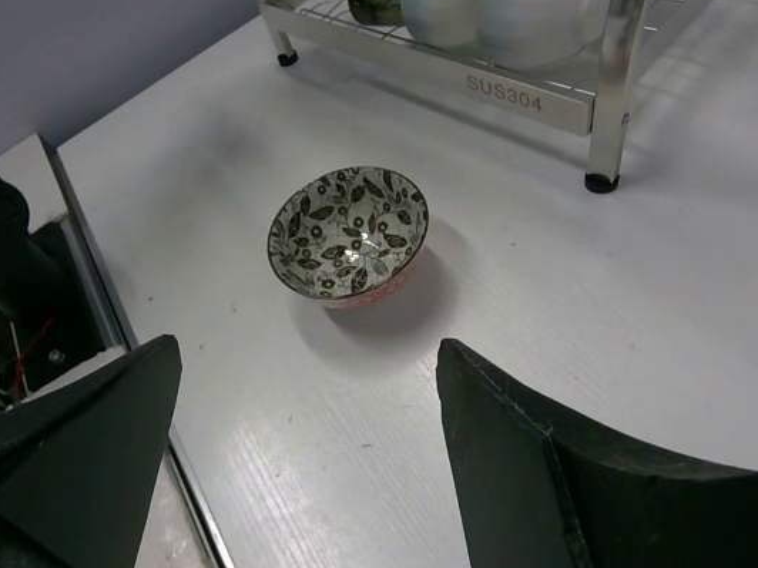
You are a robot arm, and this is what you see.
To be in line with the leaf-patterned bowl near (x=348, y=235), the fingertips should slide 0.022 m to the right.
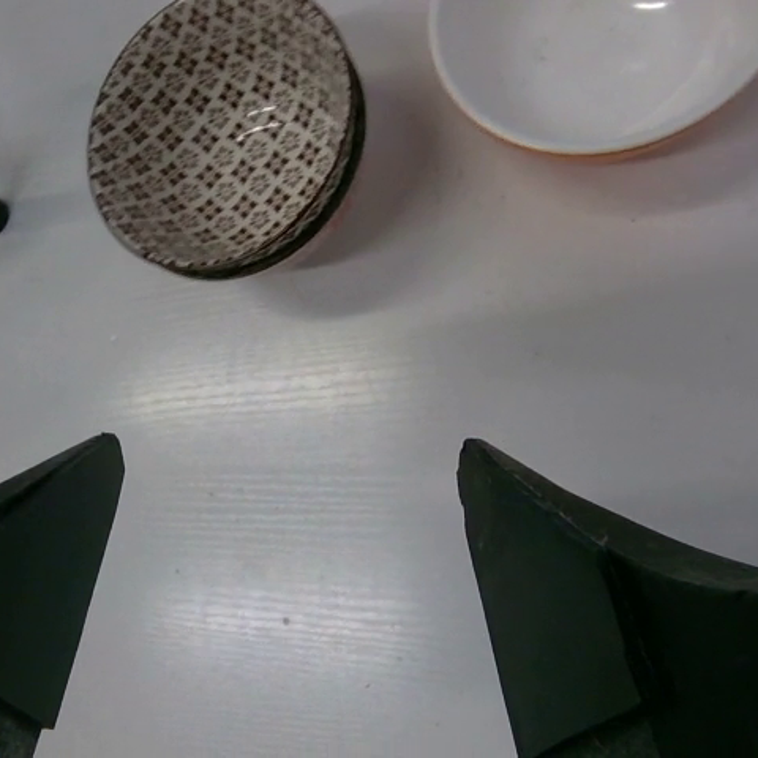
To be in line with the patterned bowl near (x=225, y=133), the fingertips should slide 0.035 m to the left.
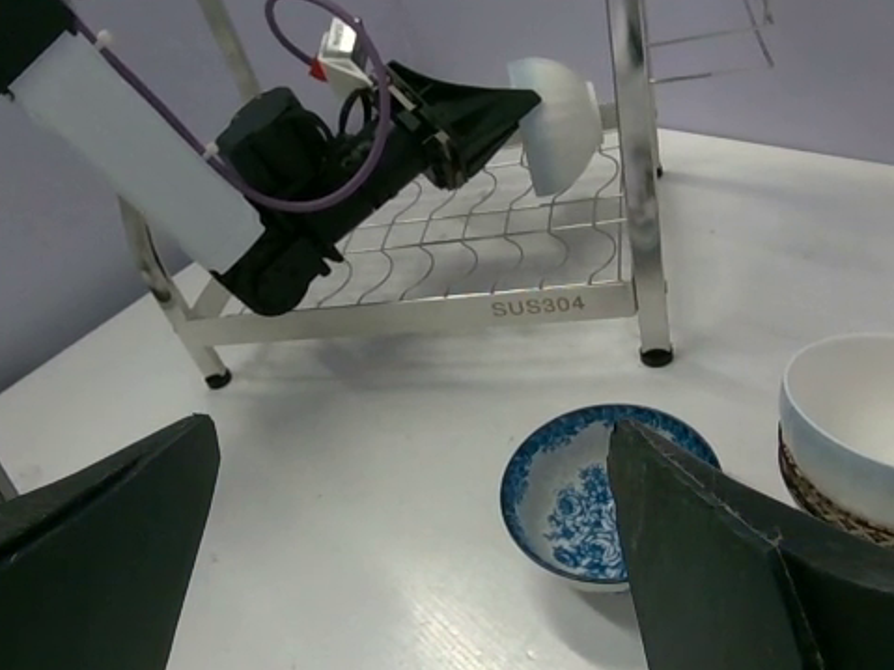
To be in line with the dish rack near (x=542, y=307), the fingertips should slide 0.078 m to the right.
